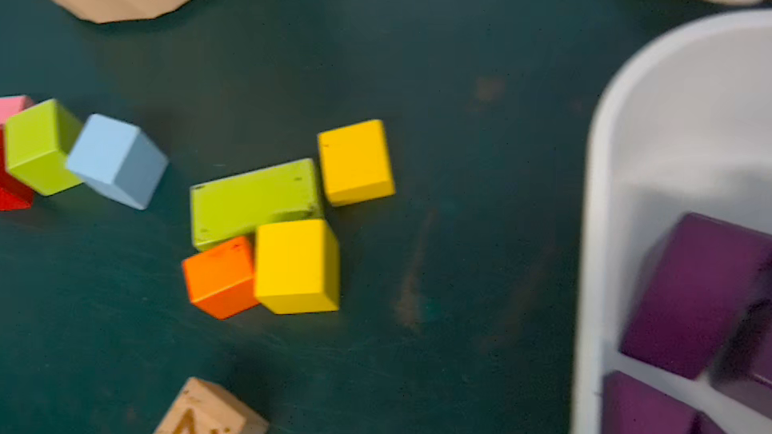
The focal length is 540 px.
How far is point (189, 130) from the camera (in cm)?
29.0
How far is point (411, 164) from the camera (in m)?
0.256
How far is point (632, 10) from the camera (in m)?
0.254
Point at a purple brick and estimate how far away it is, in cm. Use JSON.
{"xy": [712, 258], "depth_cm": 17.8}
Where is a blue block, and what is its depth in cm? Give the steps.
Pixel: (114, 161)
Opposite edges: (101, 193), (134, 126)
Size in pixels = √((134 - 101)² + (193 - 126)²) = 75 px
True size ≈ 3.4 cm
Distance = focal length · true size / size in pixels = 540 · 3.4 / 75 = 24.5 cm
